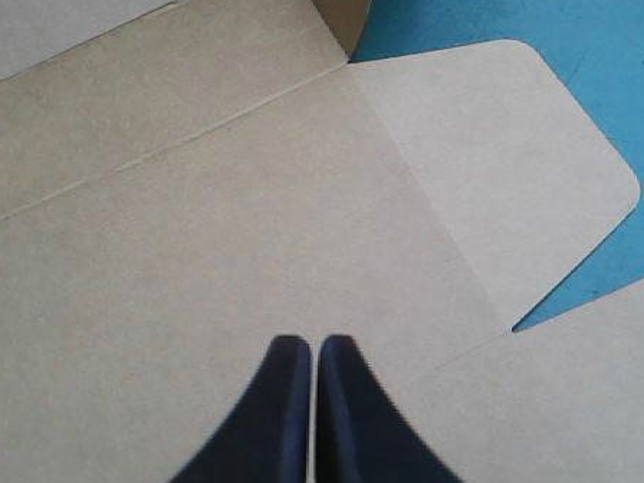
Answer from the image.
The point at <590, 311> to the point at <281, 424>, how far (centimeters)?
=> ~27.9 cm
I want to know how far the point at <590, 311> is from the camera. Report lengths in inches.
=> ~13.3 in
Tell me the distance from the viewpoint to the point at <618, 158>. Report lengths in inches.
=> ~14.4 in
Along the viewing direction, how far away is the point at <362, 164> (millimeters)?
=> ~381 mm
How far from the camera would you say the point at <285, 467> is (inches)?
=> ~3.2 in
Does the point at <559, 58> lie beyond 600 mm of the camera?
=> No
